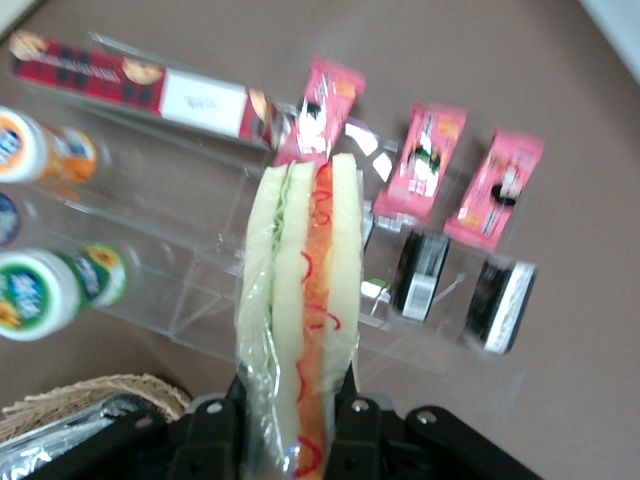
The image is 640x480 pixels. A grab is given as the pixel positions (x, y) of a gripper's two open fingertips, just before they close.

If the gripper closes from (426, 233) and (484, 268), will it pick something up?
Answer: No

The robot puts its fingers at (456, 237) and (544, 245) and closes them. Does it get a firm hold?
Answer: No

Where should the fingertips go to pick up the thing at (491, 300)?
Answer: [[449, 302], [537, 304]]

